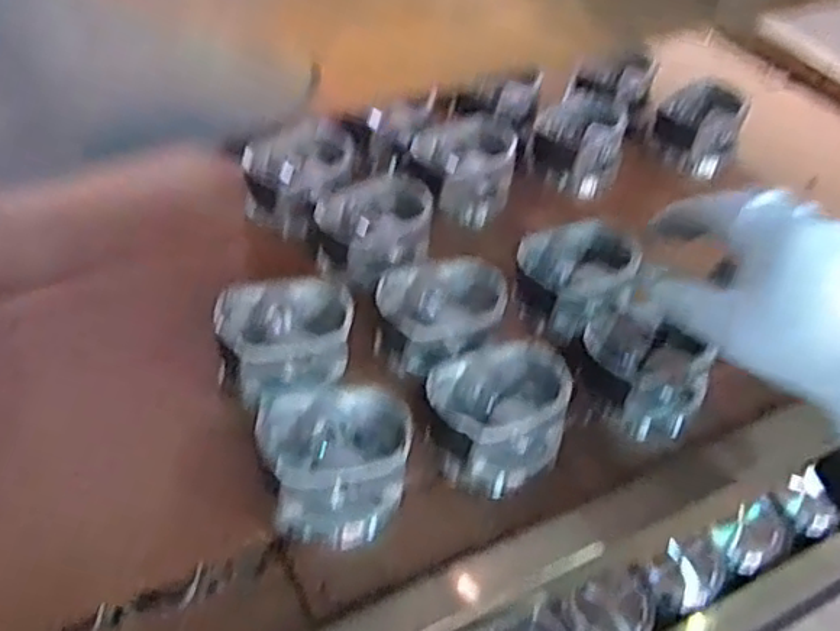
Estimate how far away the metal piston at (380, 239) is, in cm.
57.0
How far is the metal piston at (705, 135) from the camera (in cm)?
69.5
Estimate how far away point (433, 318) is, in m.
0.49
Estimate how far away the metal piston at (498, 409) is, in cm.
46.4
